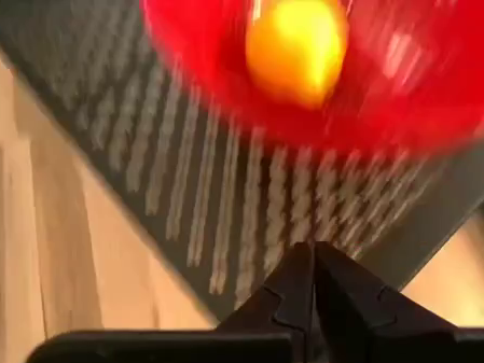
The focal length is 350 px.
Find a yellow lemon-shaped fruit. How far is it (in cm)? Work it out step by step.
Position in the image: (296, 36)
Opposite edges: (247, 54), (344, 54)
Size in the image = 344 - 247 = 97 px
Actual size ≈ 4.2 cm
Distance = focal length · actual size / size in the image = 350 · 4.2 / 97 = 15.2 cm
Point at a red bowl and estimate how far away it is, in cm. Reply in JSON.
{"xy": [455, 63], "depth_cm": 14.6}
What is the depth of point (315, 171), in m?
0.164
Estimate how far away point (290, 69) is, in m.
0.144
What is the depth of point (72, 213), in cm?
30.2
